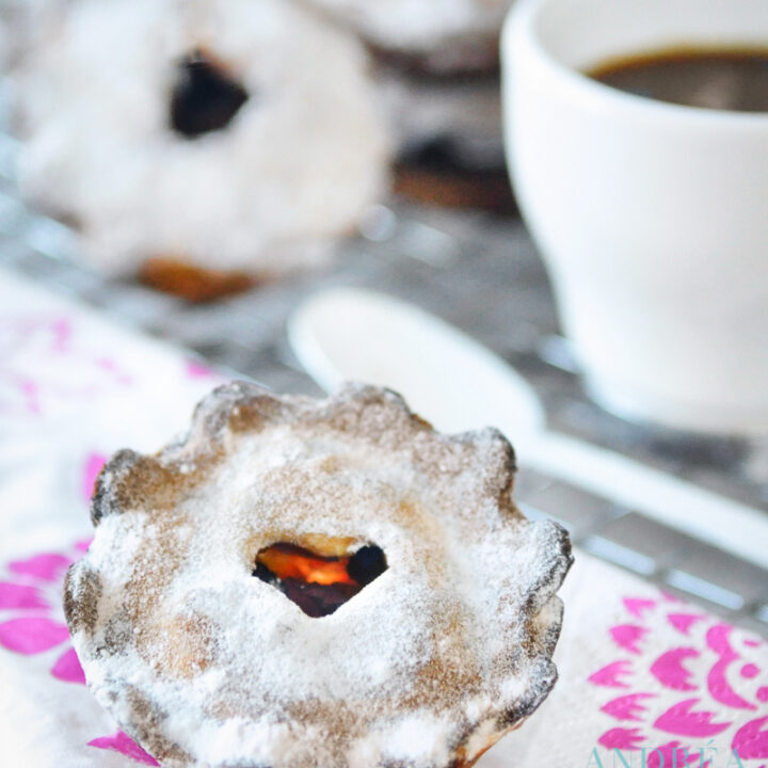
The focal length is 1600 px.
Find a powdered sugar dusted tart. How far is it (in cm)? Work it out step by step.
Location: (355, 532)
Opposite edges: (69, 584), (556, 596)
Apparent size = sqrt((556 - 69)^2 + (596 - 584)^2) = 487 px
Actual size: about 7.2 cm
Distance = focal length * actual size / apparent size = 1600 * 7.2 / 487 = 23.7 cm
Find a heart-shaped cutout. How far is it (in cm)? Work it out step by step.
Location: (319, 575)
Opposite edges: (253, 574), (380, 575)
Apparent size = sqrt((380 - 253)^2 + (575 - 574)^2) = 127 px
Actual size: about 2.0 cm
Distance = focal length * actual size / apparent size = 1600 * 2.0 / 127 = 25.2 cm
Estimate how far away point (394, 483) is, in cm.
25.5
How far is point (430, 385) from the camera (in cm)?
34.4
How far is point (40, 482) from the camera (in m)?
0.30
